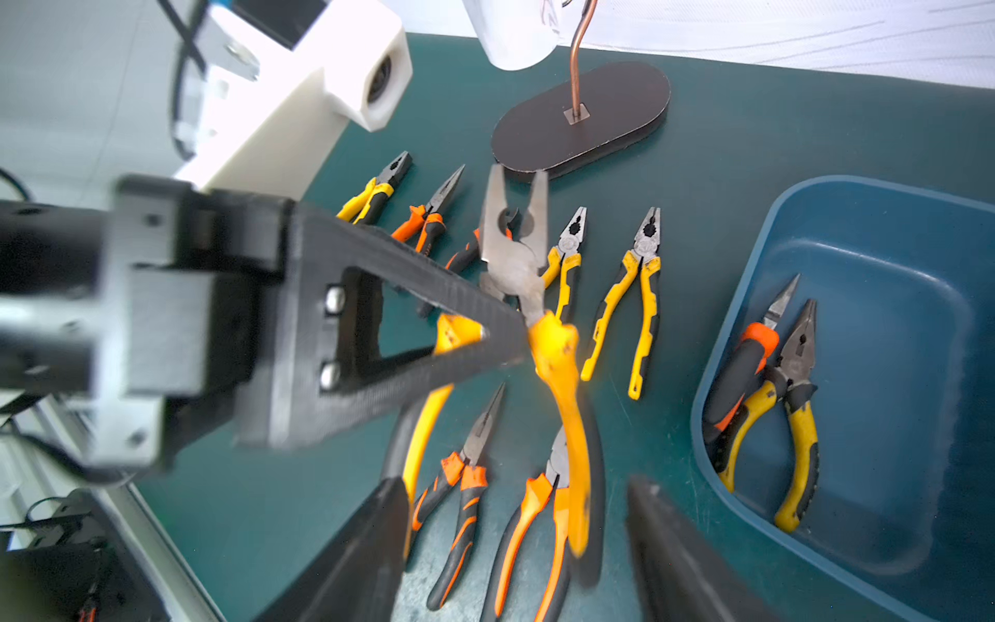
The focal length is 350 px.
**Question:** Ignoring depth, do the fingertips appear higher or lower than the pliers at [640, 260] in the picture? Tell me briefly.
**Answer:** The fingertips are lower in the picture.

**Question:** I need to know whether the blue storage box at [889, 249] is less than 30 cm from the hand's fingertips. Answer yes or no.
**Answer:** No.

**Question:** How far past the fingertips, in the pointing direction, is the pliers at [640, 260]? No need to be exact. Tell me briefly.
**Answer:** About 26 cm.

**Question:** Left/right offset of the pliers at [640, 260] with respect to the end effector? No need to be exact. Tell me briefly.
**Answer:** Approximately 13 cm right.

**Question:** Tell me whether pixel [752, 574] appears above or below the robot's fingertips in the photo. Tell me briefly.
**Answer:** In the photo, pixel [752, 574] is below the robot's fingertips.

